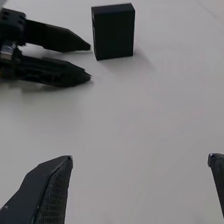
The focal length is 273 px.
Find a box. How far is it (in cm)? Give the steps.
Position in the image: (114, 31)
Edges: (112, 4), (116, 57)
Apparent size = √((116 - 112)² + (57 - 4)²) = 53 px
Physical size ≈ 5.8 cm
Distance = focal length · physical size / apparent size = 273 · 5.8 / 53 = 29.9 cm
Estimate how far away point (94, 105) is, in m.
0.275
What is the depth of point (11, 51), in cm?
26.5
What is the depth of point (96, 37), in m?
0.308
